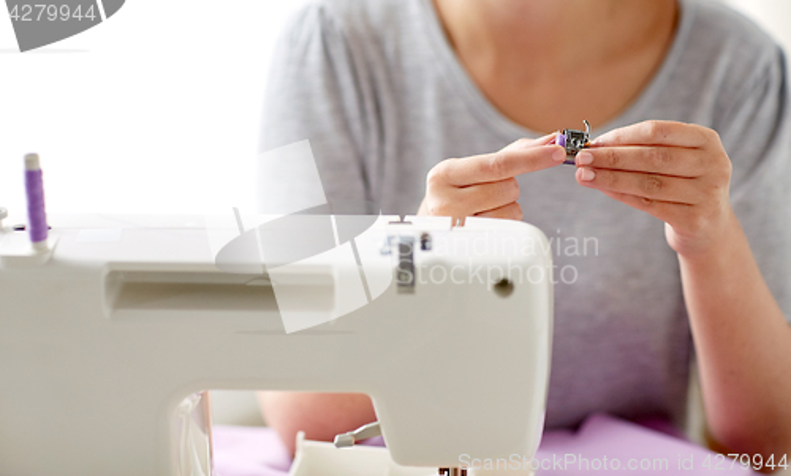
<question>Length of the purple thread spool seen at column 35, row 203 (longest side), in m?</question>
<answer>0.062m.</answer>
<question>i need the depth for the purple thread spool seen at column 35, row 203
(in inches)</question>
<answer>22.0in.</answer>
